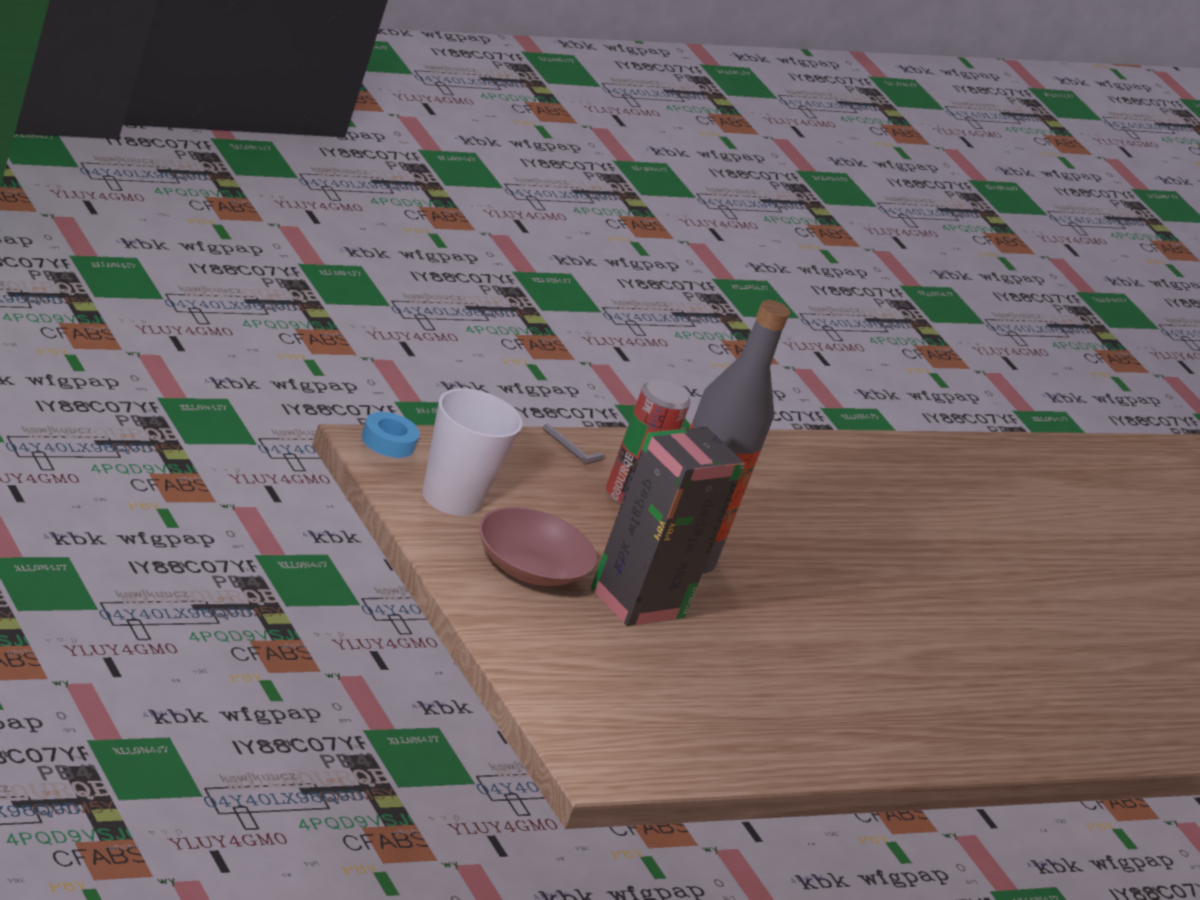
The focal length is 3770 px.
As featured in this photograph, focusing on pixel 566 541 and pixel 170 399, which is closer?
pixel 566 541

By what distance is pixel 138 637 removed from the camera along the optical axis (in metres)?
5.026

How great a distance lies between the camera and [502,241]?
634.1 centimetres

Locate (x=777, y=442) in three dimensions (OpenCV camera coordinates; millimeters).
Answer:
(197, -8, 4174)

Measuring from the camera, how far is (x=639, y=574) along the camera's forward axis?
3728mm

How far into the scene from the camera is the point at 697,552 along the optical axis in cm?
374.6

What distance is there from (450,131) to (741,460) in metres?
3.013

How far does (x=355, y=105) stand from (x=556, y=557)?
9.562 feet

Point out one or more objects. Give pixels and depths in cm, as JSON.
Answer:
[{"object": "cup", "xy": [468, 449], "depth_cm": 377.9}]

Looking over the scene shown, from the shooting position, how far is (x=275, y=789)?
15.854ft

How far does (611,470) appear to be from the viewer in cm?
395.6

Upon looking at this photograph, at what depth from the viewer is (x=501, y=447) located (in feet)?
12.426

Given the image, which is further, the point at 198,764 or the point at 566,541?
the point at 198,764

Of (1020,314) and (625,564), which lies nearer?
(625,564)

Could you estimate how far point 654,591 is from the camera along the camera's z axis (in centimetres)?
374.3

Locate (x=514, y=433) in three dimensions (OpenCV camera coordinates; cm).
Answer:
(-8.6, -1.7, 378.9)

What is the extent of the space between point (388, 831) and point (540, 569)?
3.706 feet

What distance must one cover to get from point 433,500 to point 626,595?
23.1 cm
